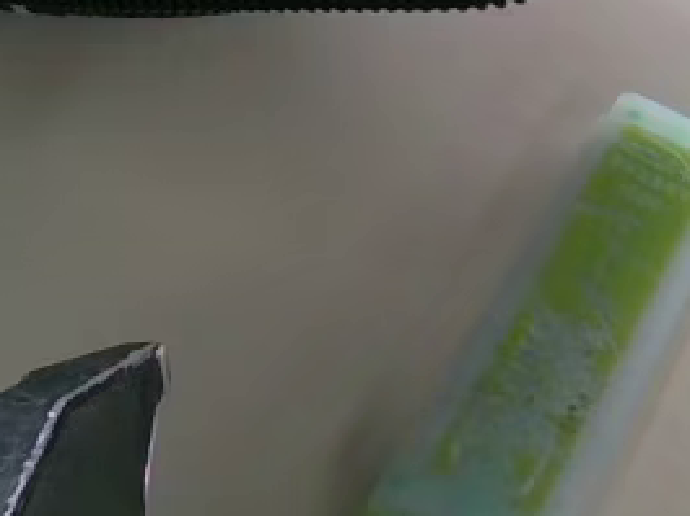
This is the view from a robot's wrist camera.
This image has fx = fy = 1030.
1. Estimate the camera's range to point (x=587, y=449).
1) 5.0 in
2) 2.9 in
1
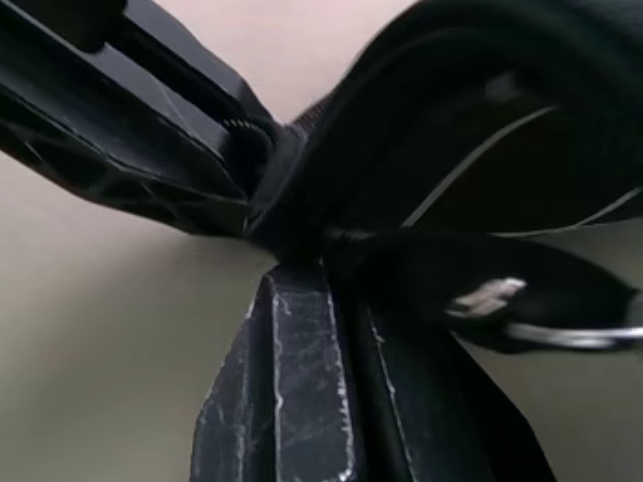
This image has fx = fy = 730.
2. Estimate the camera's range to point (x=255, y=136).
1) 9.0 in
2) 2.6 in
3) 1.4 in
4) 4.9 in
4
